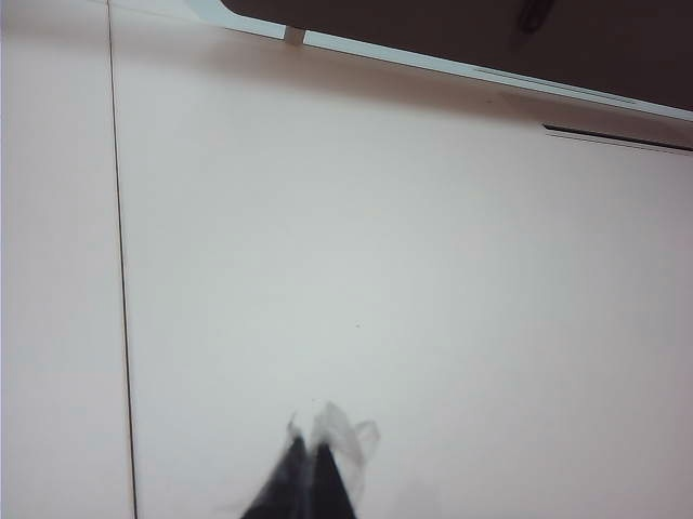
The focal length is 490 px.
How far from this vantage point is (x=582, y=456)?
26.8 centimetres

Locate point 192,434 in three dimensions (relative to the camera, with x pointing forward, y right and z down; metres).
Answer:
(0.212, -0.070, 0.075)

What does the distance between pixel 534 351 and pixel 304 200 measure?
19.1cm

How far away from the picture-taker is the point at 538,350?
322 mm

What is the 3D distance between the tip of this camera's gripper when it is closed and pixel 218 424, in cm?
13.8

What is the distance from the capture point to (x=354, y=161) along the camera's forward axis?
1.418 feet

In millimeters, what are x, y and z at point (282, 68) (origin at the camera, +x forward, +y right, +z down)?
(530, -79, -207)

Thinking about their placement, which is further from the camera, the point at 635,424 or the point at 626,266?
the point at 626,266

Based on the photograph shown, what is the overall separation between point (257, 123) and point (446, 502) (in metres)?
0.331

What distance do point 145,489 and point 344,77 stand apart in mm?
491

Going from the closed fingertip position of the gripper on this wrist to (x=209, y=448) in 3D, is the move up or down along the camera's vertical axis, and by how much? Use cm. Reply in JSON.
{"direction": "down", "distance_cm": 4.2}

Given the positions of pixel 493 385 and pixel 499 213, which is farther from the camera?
pixel 499 213

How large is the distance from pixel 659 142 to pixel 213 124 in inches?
28.12

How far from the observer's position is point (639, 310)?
397mm

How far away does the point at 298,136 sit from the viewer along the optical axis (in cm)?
43.3

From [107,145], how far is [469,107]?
1.452 feet

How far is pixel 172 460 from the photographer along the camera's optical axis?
202 mm

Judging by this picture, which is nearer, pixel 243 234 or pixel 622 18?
pixel 243 234

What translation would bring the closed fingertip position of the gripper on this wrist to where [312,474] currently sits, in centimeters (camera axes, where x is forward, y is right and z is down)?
(12.0, -1.0, 5.5)

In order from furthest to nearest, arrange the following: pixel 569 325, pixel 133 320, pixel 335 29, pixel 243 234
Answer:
pixel 335 29 > pixel 569 325 > pixel 243 234 > pixel 133 320

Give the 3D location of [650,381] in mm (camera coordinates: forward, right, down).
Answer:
(335, 200, 82)

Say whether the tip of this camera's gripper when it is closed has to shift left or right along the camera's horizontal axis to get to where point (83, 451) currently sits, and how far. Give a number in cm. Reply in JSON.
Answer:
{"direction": "left", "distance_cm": 9.7}

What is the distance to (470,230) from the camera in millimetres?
407

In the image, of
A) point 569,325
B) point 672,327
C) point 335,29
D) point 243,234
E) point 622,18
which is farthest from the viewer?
point 622,18

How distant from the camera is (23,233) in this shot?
0.861 feet

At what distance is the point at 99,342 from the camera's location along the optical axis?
230 millimetres

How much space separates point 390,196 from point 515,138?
0.268 m
